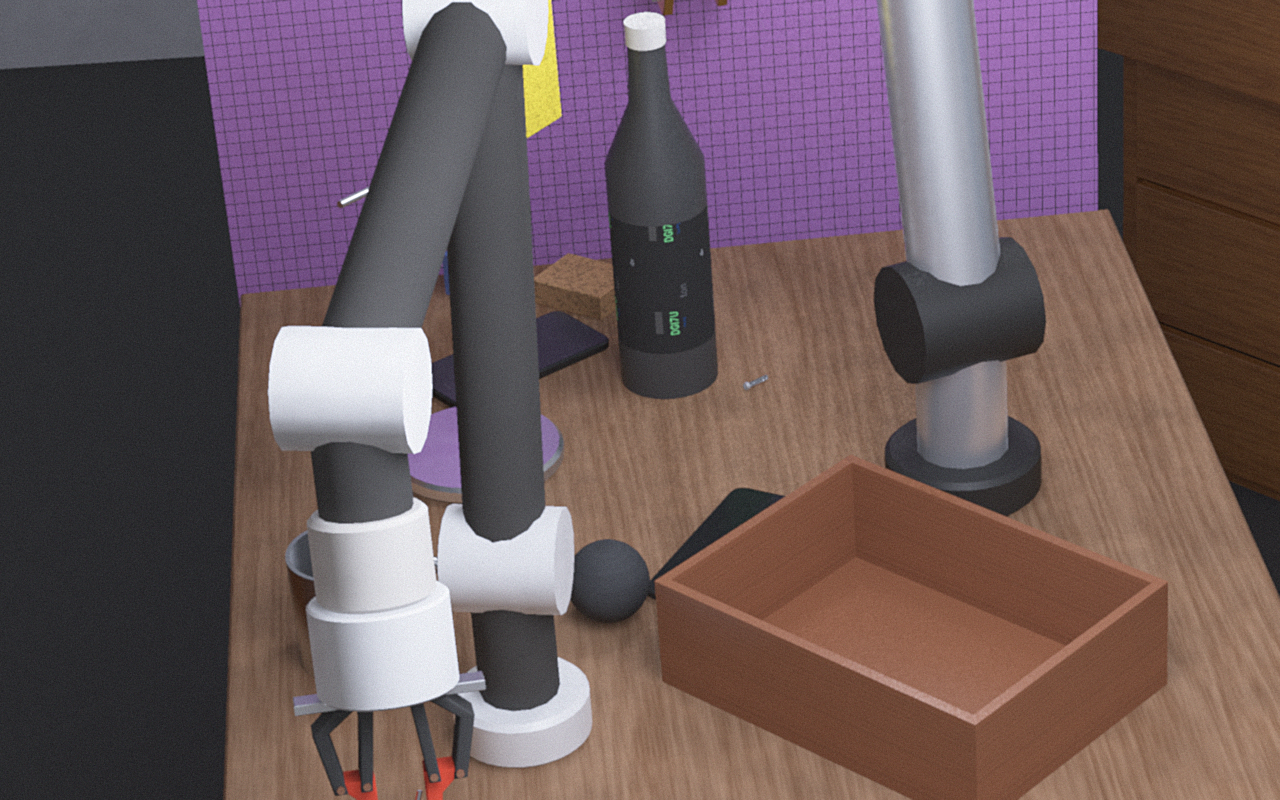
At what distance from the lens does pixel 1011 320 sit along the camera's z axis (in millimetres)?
2477

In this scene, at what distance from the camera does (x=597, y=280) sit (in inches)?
112.23

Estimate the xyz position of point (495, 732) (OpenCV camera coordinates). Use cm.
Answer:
(-9.4, 21.7, 229.8)

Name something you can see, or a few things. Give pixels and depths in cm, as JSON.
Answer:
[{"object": "bin", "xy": [917, 625], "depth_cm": 242.2}, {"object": "box", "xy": [577, 286], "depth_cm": 284.4}]

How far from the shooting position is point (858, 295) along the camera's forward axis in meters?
2.845

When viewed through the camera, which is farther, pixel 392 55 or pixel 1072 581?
pixel 392 55

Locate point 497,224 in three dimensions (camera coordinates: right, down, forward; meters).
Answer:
(-0.088, -0.108, 2.179)

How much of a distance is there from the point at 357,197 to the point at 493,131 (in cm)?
31.6

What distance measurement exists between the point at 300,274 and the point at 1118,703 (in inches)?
39.00

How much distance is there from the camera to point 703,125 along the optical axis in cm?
299.1

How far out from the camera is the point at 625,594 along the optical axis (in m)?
2.423

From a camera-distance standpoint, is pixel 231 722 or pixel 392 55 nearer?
pixel 231 722

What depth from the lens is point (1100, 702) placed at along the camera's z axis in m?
2.289

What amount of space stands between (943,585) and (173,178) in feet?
7.658

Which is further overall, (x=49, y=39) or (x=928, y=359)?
(x=49, y=39)

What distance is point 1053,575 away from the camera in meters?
2.369

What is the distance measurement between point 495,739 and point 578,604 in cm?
16.4

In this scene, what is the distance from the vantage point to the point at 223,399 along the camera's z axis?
13.386 feet
